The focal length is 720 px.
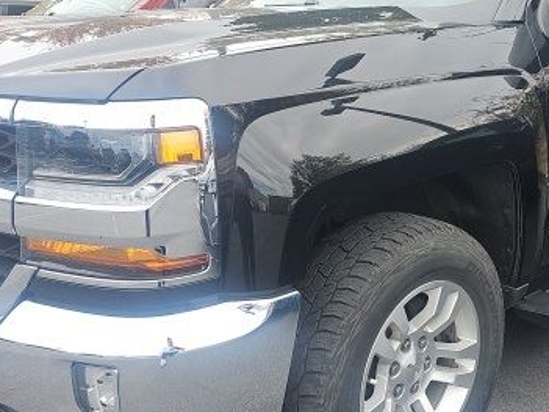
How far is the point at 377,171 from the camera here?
1.91 meters

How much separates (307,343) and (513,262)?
0.96 m

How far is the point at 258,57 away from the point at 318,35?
1.01 feet

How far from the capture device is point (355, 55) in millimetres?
1953

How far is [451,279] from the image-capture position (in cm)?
212

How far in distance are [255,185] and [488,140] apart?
0.85 m

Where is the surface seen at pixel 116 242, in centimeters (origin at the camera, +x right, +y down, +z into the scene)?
(-35, 8, 164)

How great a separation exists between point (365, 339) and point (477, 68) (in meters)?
0.92

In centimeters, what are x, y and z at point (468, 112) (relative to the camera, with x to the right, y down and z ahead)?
(58, -28, 210)

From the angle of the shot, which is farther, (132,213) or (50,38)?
(50,38)

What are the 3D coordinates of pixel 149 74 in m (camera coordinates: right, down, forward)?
(-0.28, -0.30, 1.67)

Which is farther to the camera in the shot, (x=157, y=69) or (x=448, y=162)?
(x=448, y=162)

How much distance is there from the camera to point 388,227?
6.63ft

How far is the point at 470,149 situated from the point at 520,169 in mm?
280

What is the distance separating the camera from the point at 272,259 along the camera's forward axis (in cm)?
172

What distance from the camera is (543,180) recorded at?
235cm

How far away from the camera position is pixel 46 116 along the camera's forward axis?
1.70 meters

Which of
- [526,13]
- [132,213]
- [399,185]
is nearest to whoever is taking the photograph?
[132,213]

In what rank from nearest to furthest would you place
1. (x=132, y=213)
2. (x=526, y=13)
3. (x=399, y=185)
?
(x=132, y=213)
(x=399, y=185)
(x=526, y=13)

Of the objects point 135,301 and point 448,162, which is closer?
point 135,301

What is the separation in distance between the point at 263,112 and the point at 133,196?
0.36 metres

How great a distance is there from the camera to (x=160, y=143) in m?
1.63

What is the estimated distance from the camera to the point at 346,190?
1.85 metres
